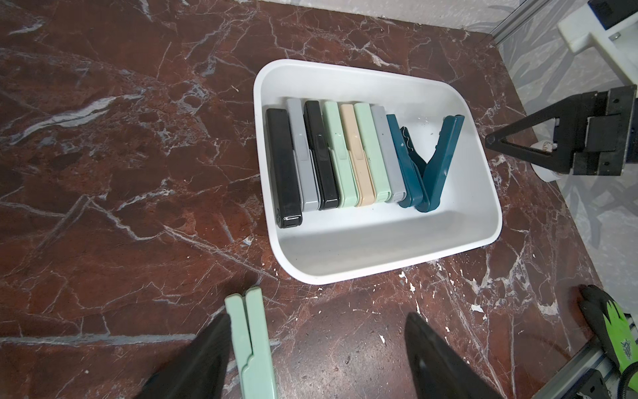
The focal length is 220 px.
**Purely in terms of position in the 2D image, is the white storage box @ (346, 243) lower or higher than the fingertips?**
higher

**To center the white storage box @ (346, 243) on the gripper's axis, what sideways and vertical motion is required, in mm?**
right by 41 / down by 107

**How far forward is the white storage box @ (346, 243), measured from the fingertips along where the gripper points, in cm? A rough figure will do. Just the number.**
19

